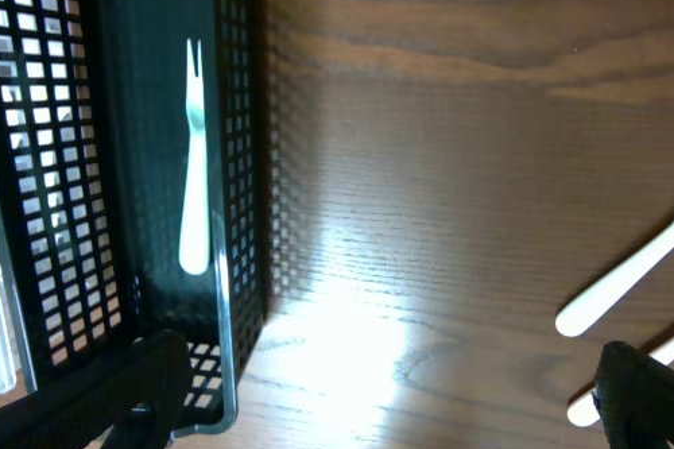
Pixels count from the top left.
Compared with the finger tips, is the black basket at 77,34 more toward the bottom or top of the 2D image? Top
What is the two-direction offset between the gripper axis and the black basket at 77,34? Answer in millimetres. Left: 190mm, then up: 59mm
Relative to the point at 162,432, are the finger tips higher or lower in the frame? Higher
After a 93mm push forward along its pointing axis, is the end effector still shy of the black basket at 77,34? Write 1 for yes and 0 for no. 1
